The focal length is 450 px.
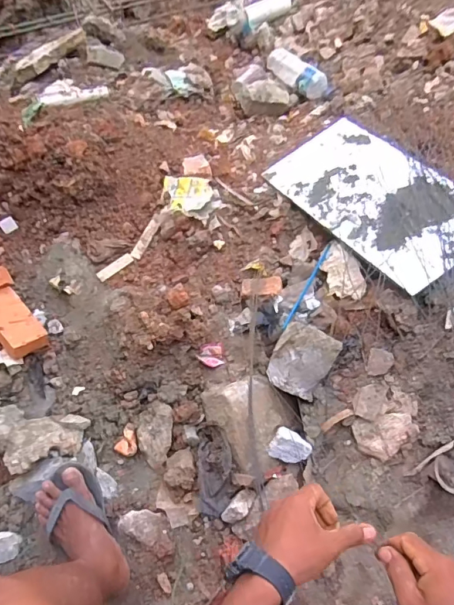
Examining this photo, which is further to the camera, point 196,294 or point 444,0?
point 444,0

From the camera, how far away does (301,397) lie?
89.2 centimetres

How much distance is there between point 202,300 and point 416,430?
502 mm

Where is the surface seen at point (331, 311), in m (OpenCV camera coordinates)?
(0.216, 0.028, 0.956)

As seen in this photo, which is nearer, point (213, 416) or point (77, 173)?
point (213, 416)

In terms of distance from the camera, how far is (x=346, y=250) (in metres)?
0.98

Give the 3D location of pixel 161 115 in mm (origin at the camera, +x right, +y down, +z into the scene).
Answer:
(-195, -526, 1462)

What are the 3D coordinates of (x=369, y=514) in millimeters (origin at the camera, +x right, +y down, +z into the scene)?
(278, 416, 825)

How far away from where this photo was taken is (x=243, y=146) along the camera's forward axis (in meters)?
1.36

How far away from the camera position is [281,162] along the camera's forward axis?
3.969ft

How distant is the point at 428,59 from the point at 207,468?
1.28m

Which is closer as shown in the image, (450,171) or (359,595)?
(359,595)

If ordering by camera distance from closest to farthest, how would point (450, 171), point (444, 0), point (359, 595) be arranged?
point (359, 595) → point (450, 171) → point (444, 0)

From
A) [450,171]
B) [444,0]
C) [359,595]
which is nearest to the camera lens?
[359,595]

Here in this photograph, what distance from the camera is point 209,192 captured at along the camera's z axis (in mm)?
1125

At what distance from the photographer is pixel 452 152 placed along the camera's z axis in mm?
1136

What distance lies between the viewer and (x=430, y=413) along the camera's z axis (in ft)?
2.69

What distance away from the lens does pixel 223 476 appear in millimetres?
816

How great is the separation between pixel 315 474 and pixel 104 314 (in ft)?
1.84

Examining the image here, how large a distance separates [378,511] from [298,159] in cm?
83.9

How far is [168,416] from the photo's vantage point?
88.2 cm

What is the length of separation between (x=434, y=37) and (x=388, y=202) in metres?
0.73

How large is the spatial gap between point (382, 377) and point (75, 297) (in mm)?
673
